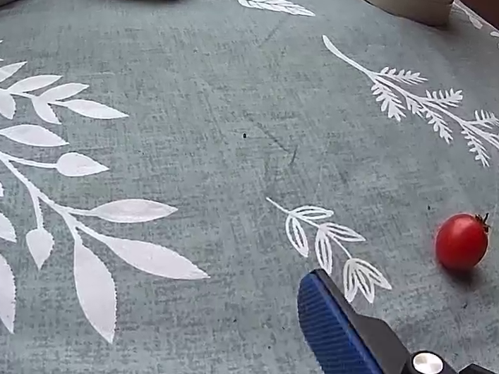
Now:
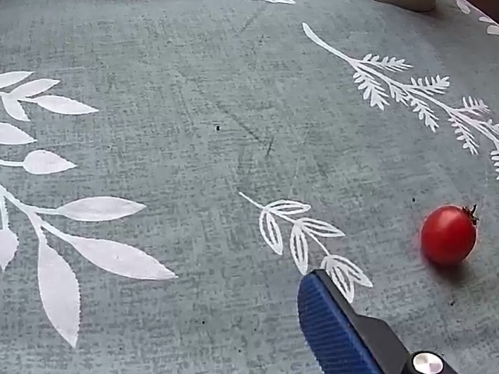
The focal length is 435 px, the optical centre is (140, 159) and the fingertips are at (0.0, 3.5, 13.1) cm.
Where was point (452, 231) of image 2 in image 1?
[465, 239]
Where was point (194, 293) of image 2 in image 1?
[225, 293]
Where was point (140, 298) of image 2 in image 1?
[174, 297]
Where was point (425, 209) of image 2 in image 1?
[439, 218]
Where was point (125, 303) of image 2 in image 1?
[160, 302]
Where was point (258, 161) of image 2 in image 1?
[283, 169]
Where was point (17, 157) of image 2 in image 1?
[50, 159]
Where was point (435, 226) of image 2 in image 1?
[449, 233]
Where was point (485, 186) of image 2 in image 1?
[496, 197]
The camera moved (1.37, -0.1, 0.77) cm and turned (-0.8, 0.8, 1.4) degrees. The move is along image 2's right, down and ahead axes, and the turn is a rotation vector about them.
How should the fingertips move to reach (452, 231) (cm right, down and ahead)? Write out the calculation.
In image 1: (465, 239)
Lens distortion: too large to triangulate
Estimated depth ≈ 16.3 cm
Right of the camera ≈ 14.6 cm
Down from the camera ≈ 3.4 cm
From the fingertips = (right, down, depth) - fingertips = (14.6, 3.4, 16.3) - (0.0, 3.5, 13.1) = (14.6, -0.1, 3.2) cm
Would closing now pinch that exact spot? no
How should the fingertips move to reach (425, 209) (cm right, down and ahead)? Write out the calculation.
In image 1: (439, 218)
Lens distortion: too large to triangulate
Estimated depth ≈ 19.7 cm
Right of the camera ≈ 15.3 cm
Down from the camera ≈ 2.7 cm
From the fingertips = (right, down, depth) - fingertips = (15.3, 2.7, 19.7) - (0.0, 3.5, 13.1) = (15.3, -0.8, 6.6) cm
Would closing now pinch that exact spot? no
